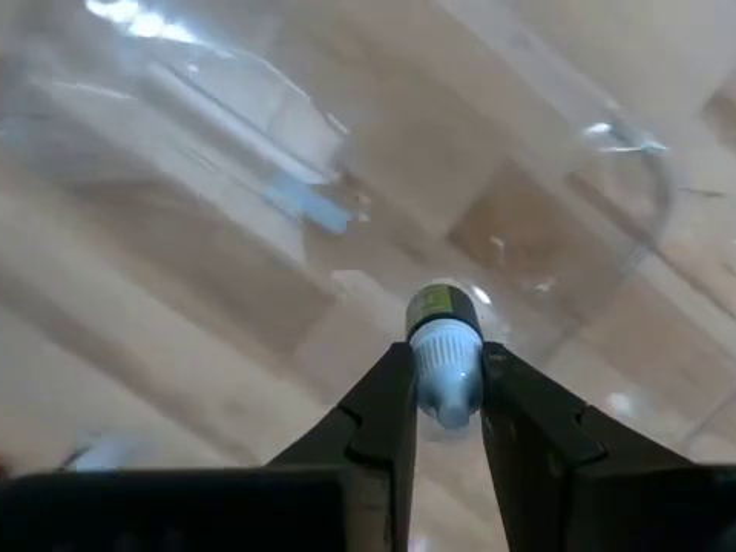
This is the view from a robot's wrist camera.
Question: So how far away from us is the spot at (x=128, y=373) in this picture? (Unit: centimetres) Reply in plain English.
Answer: The distance from the camera to the spot at (x=128, y=373) comes out to 21.5 cm.

Question: how far is it the spot at (x=128, y=373) to the spot at (x=511, y=414)
(Unit: centimetres) Reply in plain English.
Answer: distance from the spot at (x=128, y=373) to the spot at (x=511, y=414) is roughly 18.6 cm

Question: Which is nearer to us in this shot, the spot at (x=549, y=123) or the spot at (x=377, y=391)? Reply in plain English.
Answer: In the depth comparison of the spot at (x=549, y=123) and the spot at (x=377, y=391), the closer one is the spot at (x=377, y=391).

Question: what is distance of the spot at (x=512, y=526) to the camera
(Unit: centimetres) Reply in plain English.
Answer: In camera coordinates, the spot at (x=512, y=526) has a depth of 8.0 cm.

